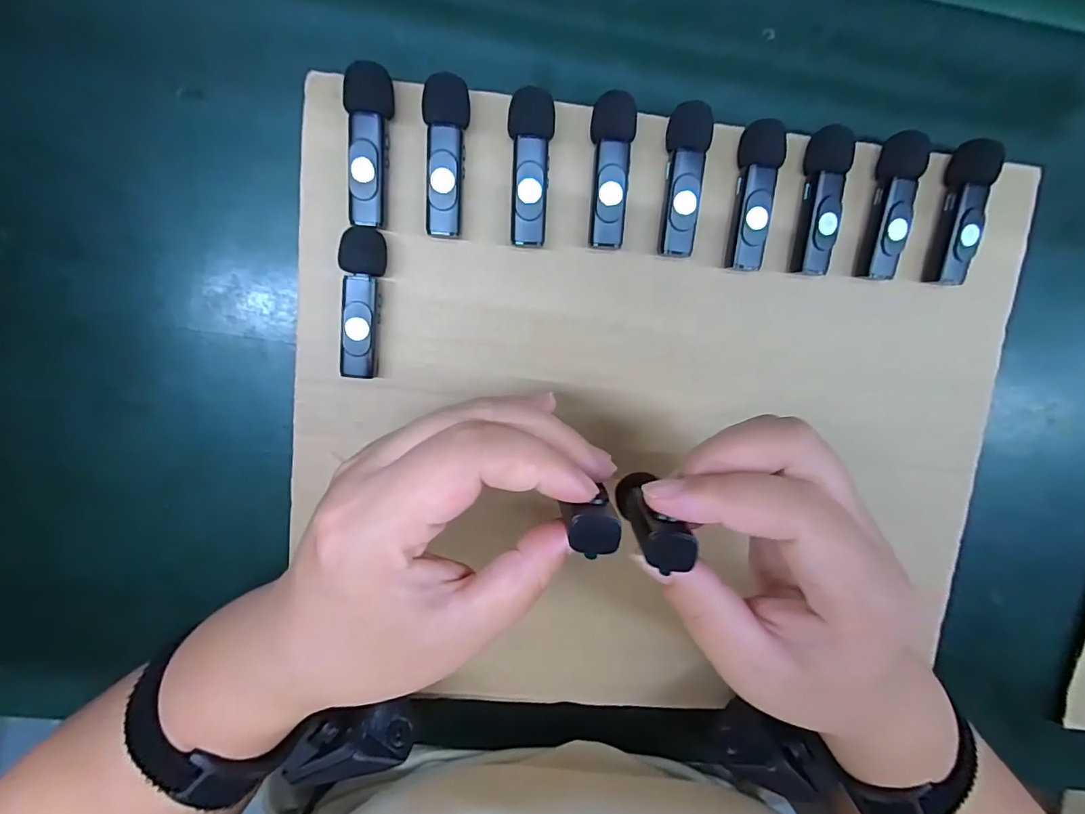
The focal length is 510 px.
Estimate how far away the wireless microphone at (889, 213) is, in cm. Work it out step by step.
Edges: (912, 129), (873, 279)
True size across the line of sight ≈ 7.3 cm
Size in the image = √((912 - 873)² + (279 - 129)²) = 155 px
Depth = focal length · true size / size in the image = 510 · 7.3 / 155 = 24.0 cm
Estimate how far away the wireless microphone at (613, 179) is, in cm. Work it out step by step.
Edges: (614, 89), (612, 249)
True size across the line of sight ≈ 7.2 cm
Size in the image = √((614 - 612)² + (249 - 89)²) = 160 px
Depth = focal length · true size / size in the image = 510 · 7.2 / 160 = 22.9 cm
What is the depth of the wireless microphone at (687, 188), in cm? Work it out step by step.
Edges: (695, 100), (668, 255)
True size across the line of sight ≈ 7.2 cm
Size in the image = √((695 - 668)² + (255 - 100)²) = 157 px
Depth = focal length · true size / size in the image = 510 · 7.2 / 157 = 23.4 cm
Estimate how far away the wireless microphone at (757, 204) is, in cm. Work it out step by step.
Edges: (764, 119), (749, 271)
True size across the line of sight ≈ 7.1 cm
Size in the image = √((764 - 749)² + (271 - 119)²) = 153 px
Depth = focal length · true size / size in the image = 510 · 7.1 / 153 = 23.7 cm
